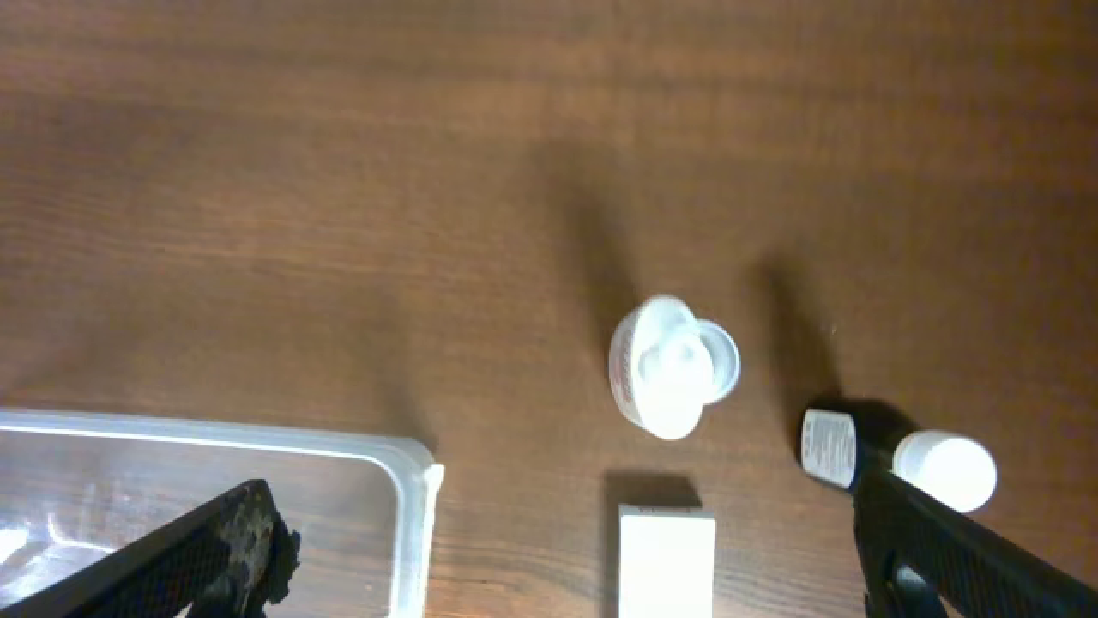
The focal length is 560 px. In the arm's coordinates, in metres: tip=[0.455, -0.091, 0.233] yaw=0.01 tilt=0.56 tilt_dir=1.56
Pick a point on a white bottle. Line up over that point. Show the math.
White bottle: at (673, 351)
Where the gripper would land: (539, 420)
Offset right in the picture ≈ 0.053 m
Offset up in the picture ≈ 0.034 m
Picture right, in the arm's axes = (cos(yaw), sin(yaw)) = (cos(0.01), sin(0.01)) = (1.000, 0.010)
Picture up, in the arm's axes = (-sin(yaw), cos(yaw)) = (-0.010, 1.000)
Move = offset right × picture right + offset up × picture up = 0.053 × (1.000, 0.010) + 0.034 × (-0.010, 1.000) = (0.053, 0.035) m
Goal = tip + move = (0.455, -0.091) + (0.053, 0.035) = (0.508, -0.056) m
Distance to move = √(0.053² + 0.035²) = 0.064 m
Lined up before the move (within 0.02 m)? 0.064 ≥ 0.02, so no
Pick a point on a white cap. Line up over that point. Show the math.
White cap: at (944, 462)
Where the gripper would land: (539, 420)
Offset right in the picture ≈ 0.161 m
Offset up in the picture ≈ -0.009 m
Picture right, in the arm's axes = (cos(yaw), sin(yaw)) = (cos(0.01), sin(0.01)) = (1.000, 0.010)
Picture up, in the arm's axes = (-sin(yaw), cos(yaw)) = (-0.010, 1.000)
Move = offset right × picture right + offset up × picture up = 0.161 × (1.000, 0.010) + (-0.009) × (-0.010, 1.000) = (0.161, -0.007) m
Goal = tip + move = (0.455, -0.091) + (0.161, -0.007) = (0.616, -0.098) m
Distance to move = √(0.161² + (-0.007)²) = 0.161 m
Lined up before the move (within 0.02 m)? 0.161 ≥ 0.02, so no
